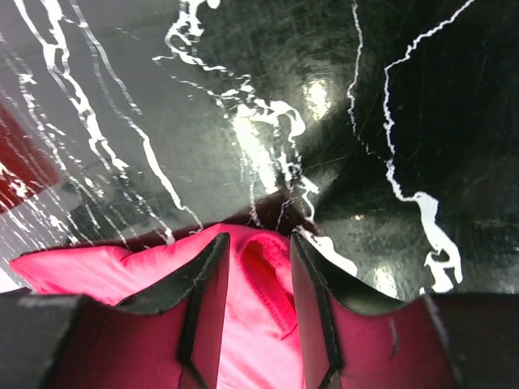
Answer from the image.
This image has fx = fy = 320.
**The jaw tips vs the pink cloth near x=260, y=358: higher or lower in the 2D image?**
higher

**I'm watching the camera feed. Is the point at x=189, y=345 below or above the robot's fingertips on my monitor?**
below

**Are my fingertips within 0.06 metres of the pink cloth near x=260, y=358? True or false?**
false

